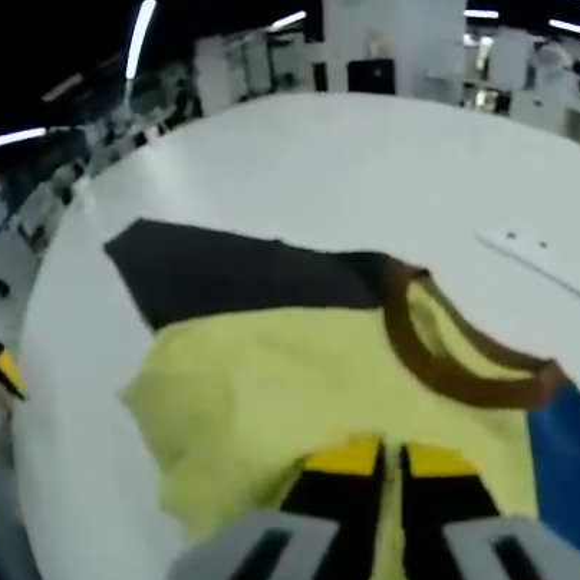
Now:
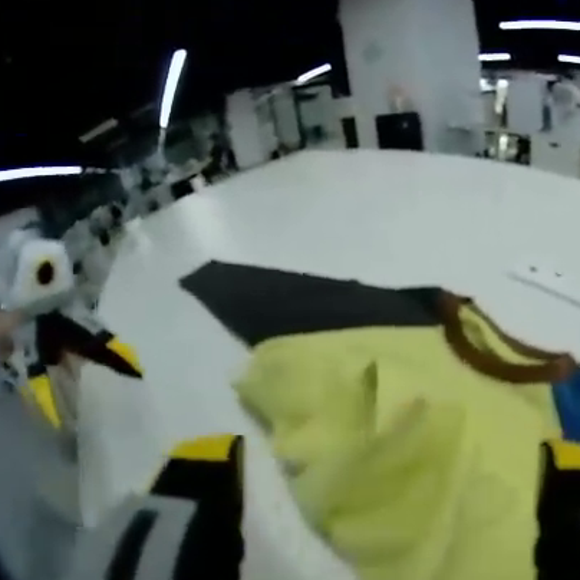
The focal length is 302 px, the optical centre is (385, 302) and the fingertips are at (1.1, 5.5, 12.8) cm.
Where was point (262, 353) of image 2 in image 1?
[161, 345]
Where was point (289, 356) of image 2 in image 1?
[185, 353]
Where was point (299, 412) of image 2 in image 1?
[187, 441]
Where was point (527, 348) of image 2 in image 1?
[499, 348]
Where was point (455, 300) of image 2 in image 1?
[406, 274]
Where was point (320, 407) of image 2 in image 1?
[213, 432]
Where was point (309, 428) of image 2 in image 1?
[189, 467]
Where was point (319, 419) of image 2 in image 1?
[203, 454]
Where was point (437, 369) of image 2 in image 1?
[371, 379]
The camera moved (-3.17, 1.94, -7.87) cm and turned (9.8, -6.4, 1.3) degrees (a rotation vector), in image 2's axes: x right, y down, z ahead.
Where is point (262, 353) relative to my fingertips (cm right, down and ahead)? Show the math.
Match in image 1: (161, 345)
Lens distortion: too large to triangulate
Depth ≈ 27.8 cm
Right of the camera ≈ -12.2 cm
Down from the camera ≈ 5.0 cm
Offset = (right, down, depth) - fingertips = (-12.2, 5.0, 27.8) - (1.1, 5.5, 12.8) = (-13.3, -0.5, 15.0) cm
Between the fingers? no
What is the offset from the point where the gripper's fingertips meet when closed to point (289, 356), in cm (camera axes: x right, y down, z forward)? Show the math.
Match in image 1: (185, 353)
Lens distortion: too large to triangulate
Depth ≈ 26.2 cm
Right of the camera ≈ -8.8 cm
Down from the camera ≈ 4.9 cm
Offset = (right, down, depth) - fingertips = (-8.8, 4.9, 26.2) - (1.1, 5.5, 12.8) = (-9.9, -0.6, 13.4) cm
Between the fingers? no
